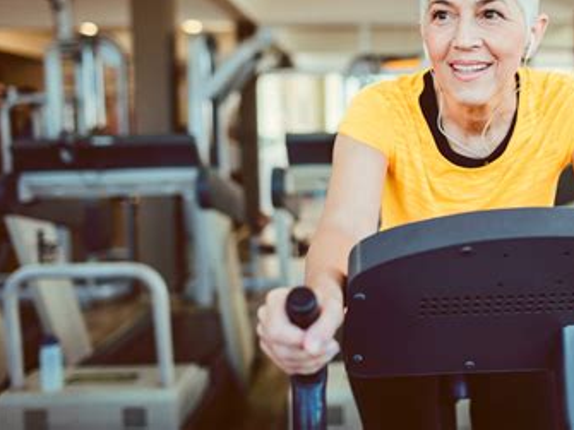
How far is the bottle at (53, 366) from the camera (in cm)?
226.4
